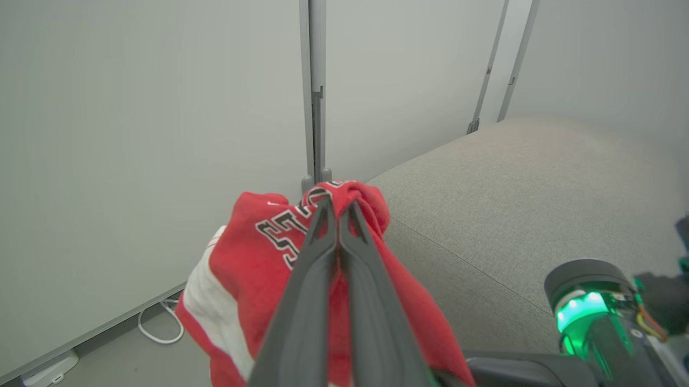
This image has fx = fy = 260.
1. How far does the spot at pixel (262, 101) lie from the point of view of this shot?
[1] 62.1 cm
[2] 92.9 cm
1
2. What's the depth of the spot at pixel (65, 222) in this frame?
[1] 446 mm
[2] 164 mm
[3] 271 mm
1
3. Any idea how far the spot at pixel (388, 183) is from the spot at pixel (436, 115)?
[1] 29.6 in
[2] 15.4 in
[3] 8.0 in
1
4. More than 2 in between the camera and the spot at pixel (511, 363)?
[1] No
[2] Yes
2
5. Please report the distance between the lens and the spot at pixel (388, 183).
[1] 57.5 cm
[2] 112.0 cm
1
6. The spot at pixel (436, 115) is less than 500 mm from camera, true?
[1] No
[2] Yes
1
